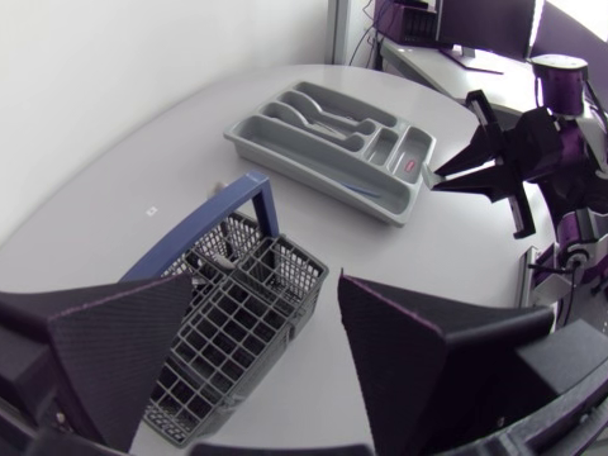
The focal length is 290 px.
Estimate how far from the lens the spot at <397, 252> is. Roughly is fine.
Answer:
430 millimetres.
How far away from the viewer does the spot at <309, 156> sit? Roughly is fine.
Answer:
536 millimetres.
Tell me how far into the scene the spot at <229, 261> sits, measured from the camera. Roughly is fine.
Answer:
263 millimetres.
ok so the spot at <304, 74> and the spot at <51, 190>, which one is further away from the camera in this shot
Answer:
The spot at <304, 74>.
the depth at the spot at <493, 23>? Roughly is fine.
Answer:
842 millimetres.
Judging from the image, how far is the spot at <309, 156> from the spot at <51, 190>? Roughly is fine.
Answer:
595 millimetres.
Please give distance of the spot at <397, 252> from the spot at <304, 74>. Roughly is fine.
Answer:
642 millimetres.
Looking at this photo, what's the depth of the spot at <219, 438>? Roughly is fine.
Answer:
261 millimetres.
